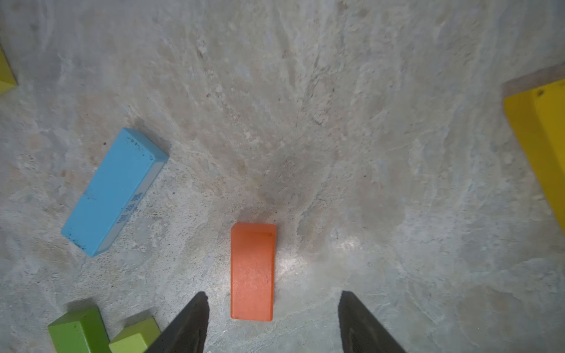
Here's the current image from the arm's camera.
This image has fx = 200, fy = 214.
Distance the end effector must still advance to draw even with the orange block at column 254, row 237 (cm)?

4.0 cm

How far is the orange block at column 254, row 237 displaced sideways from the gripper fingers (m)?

0.014 m to the left

